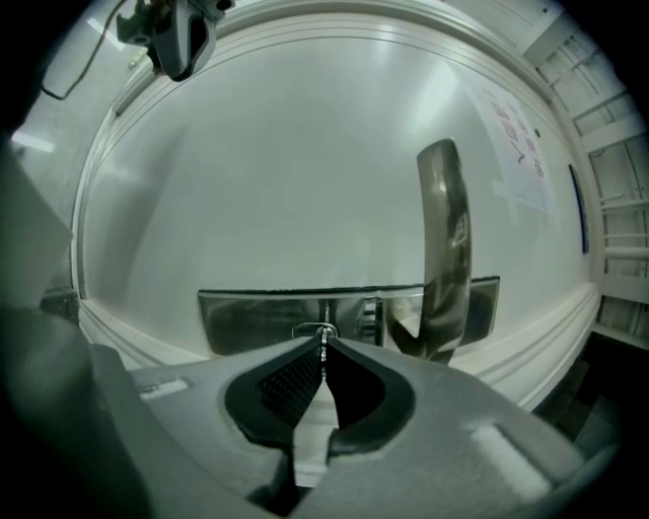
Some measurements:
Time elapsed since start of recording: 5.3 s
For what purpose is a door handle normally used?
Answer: It is normally used to open and close a door.
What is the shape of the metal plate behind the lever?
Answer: A long, narrow rectangle
Looking at this photo, what's the depth of the spot at column 282, row 377? Tell me briefly.
Answer: Approximately 2.4 in.
Depth reading at the keyhole at column 313, row 330? Tell me briefly.
Answer: Depth: 5.1 in.
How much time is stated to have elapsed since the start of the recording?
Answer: 5.3 s
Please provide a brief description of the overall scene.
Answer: A gripper is positioned in front of a large, pale surface fitted with shiny metal hardware. A sheet bearing reddish writing is attached to the surface towards the upper right. The view is strongly curved by a wide-angle lens, with dark corners around the edges.
